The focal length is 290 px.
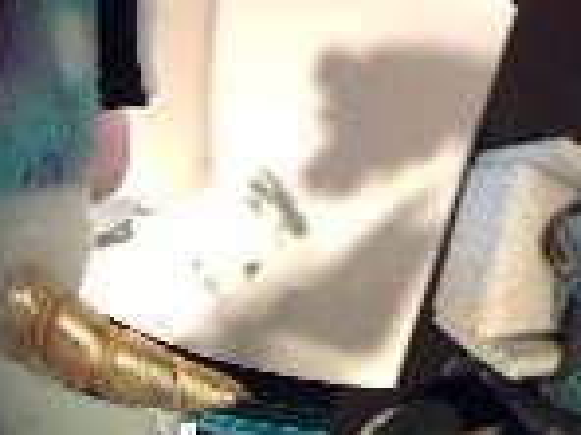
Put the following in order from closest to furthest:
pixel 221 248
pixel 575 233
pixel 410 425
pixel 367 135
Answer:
pixel 221 248
pixel 367 135
pixel 575 233
pixel 410 425

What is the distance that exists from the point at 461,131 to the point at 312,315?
389 mm

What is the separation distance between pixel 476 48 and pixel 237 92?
0.427 metres

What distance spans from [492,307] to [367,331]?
62.5cm

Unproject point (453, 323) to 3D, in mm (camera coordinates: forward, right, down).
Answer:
(988, 575, 432)

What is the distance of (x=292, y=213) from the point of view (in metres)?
0.436

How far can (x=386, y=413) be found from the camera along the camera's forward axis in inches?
50.23

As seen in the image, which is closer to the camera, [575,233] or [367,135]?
[367,135]

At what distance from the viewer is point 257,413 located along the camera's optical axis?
0.506m

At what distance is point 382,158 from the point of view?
432 mm

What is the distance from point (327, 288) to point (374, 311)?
0.278 ft

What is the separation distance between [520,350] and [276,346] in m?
0.795

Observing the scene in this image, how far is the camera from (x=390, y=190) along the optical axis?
43.5 centimetres

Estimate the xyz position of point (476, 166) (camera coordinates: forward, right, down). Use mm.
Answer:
(1055, 764, -214)

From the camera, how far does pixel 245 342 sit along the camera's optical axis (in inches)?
17.76

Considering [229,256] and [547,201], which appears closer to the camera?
[229,256]

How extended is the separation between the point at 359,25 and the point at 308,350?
1.671ft

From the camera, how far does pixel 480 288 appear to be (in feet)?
2.814

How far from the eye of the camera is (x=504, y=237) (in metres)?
0.783

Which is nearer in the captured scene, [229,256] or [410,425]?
[229,256]

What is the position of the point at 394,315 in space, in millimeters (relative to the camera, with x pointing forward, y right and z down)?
(453, 154, 162)

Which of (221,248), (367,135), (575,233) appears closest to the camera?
(221,248)

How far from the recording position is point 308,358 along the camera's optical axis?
45.5 cm
